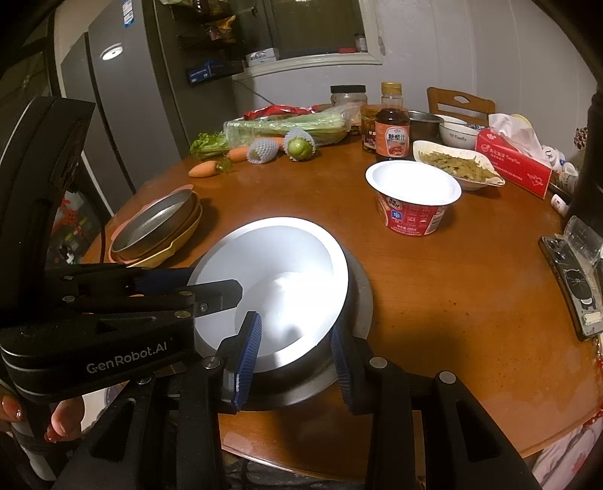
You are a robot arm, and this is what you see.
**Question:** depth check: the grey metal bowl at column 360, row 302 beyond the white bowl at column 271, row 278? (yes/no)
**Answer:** No

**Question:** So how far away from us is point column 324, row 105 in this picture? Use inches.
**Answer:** Approximately 45 in

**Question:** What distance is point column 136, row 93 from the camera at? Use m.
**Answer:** Approximately 0.65 m

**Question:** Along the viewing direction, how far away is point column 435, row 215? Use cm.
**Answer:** Approximately 20 cm

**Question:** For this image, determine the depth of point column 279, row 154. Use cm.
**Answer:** Approximately 47 cm

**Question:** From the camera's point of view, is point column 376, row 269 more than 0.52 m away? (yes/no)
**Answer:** No

